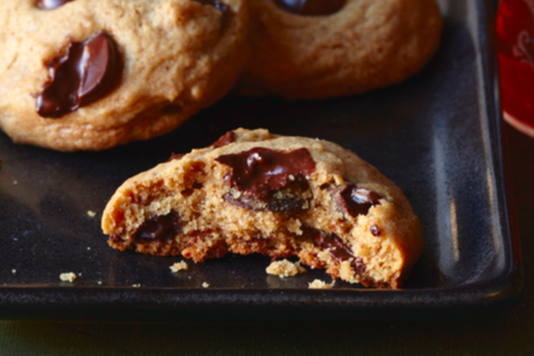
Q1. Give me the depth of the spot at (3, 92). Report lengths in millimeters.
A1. 294mm

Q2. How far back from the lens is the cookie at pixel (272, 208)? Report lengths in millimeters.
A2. 260mm

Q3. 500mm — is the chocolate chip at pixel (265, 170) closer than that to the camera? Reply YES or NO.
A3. YES

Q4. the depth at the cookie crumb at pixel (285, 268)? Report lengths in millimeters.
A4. 261mm

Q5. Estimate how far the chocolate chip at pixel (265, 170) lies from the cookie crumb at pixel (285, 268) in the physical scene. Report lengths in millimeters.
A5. 22mm

